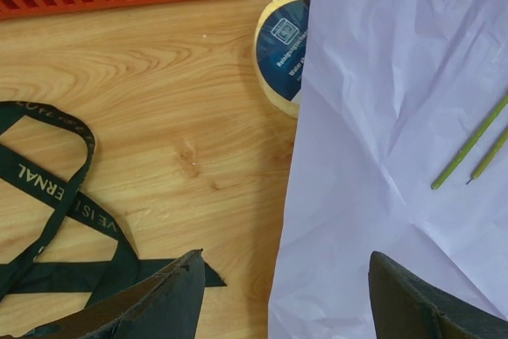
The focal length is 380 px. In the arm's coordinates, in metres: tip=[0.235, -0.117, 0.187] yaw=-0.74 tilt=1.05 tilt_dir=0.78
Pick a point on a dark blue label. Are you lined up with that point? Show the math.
Dark blue label: pixel (283, 34)
Going straight down, the gripper lands at: (265, 267)
Error right in the picture ≈ 0.007 m
Error up in the picture ≈ 0.188 m
Picture right, in the arm's axes = (cos(yaw), sin(yaw)) = (cos(-0.74), sin(-0.74)) = (0.738, -0.674)
Picture up, in the arm's axes = (-sin(yaw), cos(yaw)) = (0.674, 0.738)
Move = error right · picture right + error up · picture up = 0.007 · (0.738, -0.674) + 0.188 · (0.674, 0.738) = (0.132, 0.134) m
Goal = tip + move = (0.235, -0.117) + (0.132, 0.134) = (0.367, 0.017) m
Distance to move = √(0.132² + 0.134²) = 0.188 m
Lined up (within 0.02 m)? 0.188 ≥ 0.02, so no
